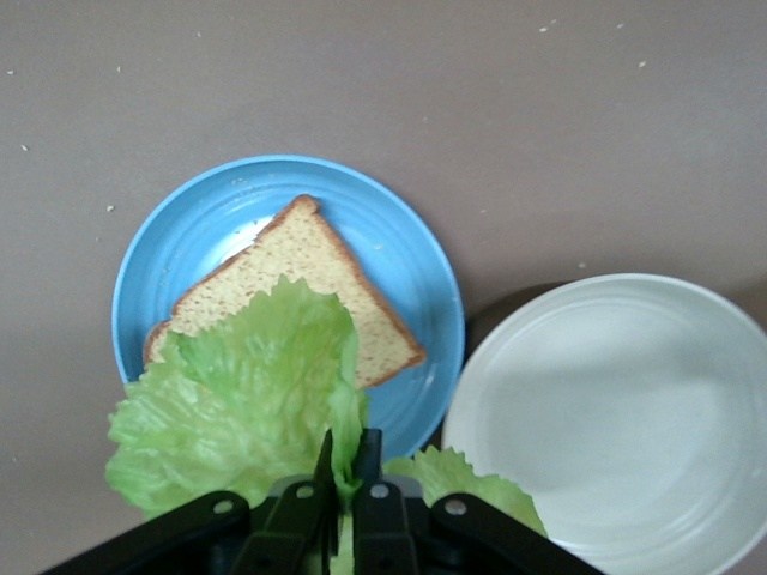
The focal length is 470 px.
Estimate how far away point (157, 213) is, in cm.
26.3
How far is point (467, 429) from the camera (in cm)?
27.6
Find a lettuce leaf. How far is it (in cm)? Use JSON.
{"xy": [245, 400], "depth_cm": 17.4}
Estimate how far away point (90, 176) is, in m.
0.285
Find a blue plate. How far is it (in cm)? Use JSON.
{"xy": [216, 211], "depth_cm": 27.4}
